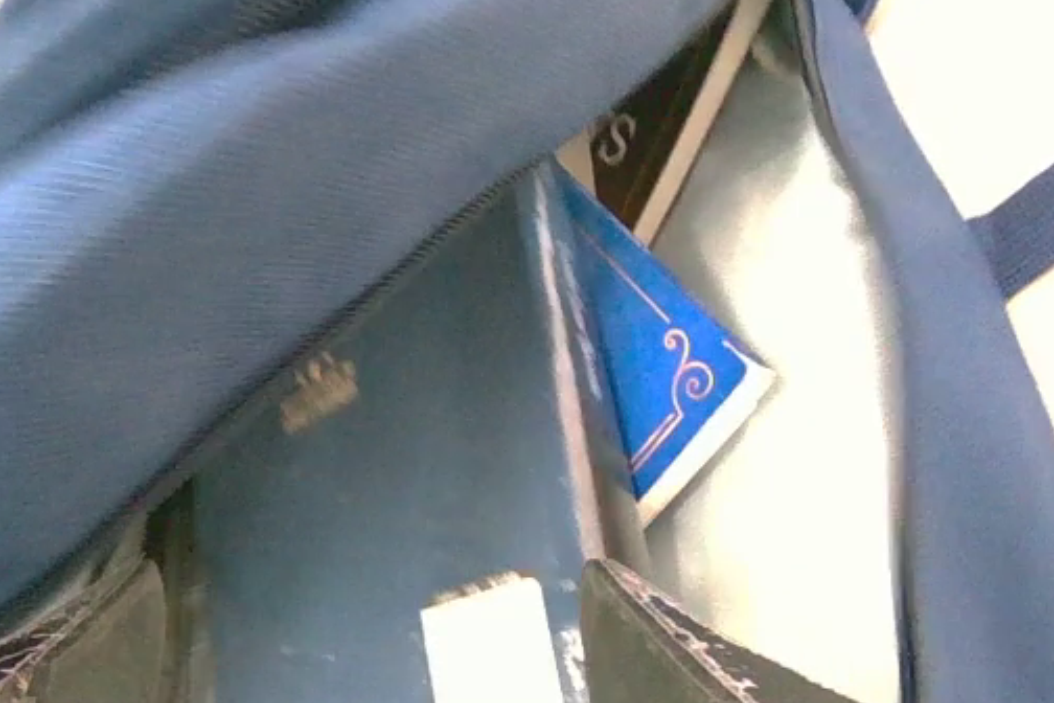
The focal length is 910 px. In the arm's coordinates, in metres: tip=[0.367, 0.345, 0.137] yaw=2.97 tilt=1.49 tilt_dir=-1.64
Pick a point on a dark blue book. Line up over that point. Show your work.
Dark blue book: at (390, 515)
Where the gripper would land: (529, 635)
Offset right in the image ≈ -0.025 m
Offset up in the image ≈ 0.031 m
Image right, in the arm's axes = (cos(yaw), sin(yaw)) = (cos(2.97), sin(2.97)) = (-0.985, 0.171)
Image up, in the arm's axes = (-sin(yaw), cos(yaw)) = (-0.171, -0.985)
Move = offset right × image right + offset up × image up = -0.025 × (-0.985, 0.171) + 0.031 × (-0.171, -0.985) = (0.019, -0.035) m
Goal = tip + move = (0.367, 0.345) + (0.019, -0.035) = (0.386, 0.310) m
Length of the move = √(0.019² + (-0.035)²) = 0.040 m
Lined up before moving (within 0.02 m)? 0.040 ≥ 0.02, so no
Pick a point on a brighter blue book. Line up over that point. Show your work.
Brighter blue book: at (661, 358)
Where the gripper would land: (529, 635)
Offset right in the image ≈ 0.025 m
Offset up in the image ≈ 0.060 m
Image right, in the arm's axes = (cos(yaw), sin(yaw)) = (cos(2.97), sin(2.97)) = (-0.985, 0.171)
Image up, in the arm's axes = (-sin(yaw), cos(yaw)) = (-0.171, -0.985)
Move = offset right × image right + offset up × image up = 0.025 × (-0.985, 0.171) + 0.060 × (-0.171, -0.985) = (-0.035, -0.055) m
Goal = tip + move = (0.367, 0.345) + (-0.035, -0.055) = (0.332, 0.290) m
Length of the move = √((-0.035)² + (-0.055)²) = 0.065 m
Lined up before moving (within 0.02 m)? 0.065 ≥ 0.02, so no
